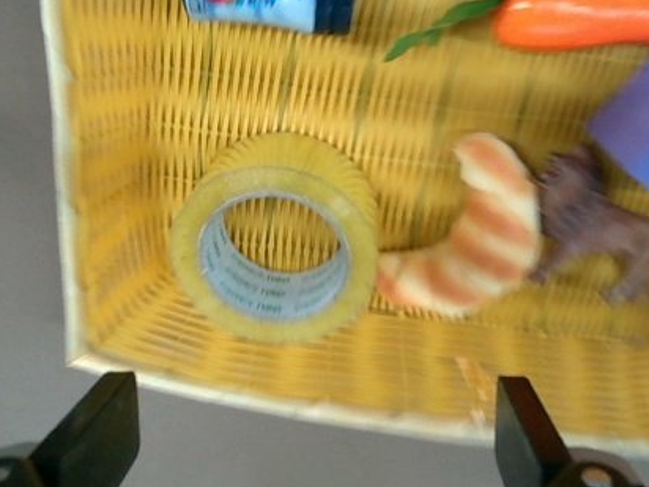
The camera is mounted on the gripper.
> does the gripper need to shift right to line up with the tape @ 278,166
(yes/no)
no
> The gripper tips — how far from the yellow basket @ 60,101 (m)?
roughly 0.202 metres
> The brown animal toy @ 596,237, left or right of the fingertips, and how much (m)?
0.140 metres to the right
> Am I, at my fingertips, closer than 0.25 metres to the croissant toy @ 478,237? (yes/no)
yes
> you need to point at the tape @ 278,166 - up or down in your camera picture?
up
> What's the range from the camera to the brown animal toy @ 596,237 (m)?
roughly 0.333 metres
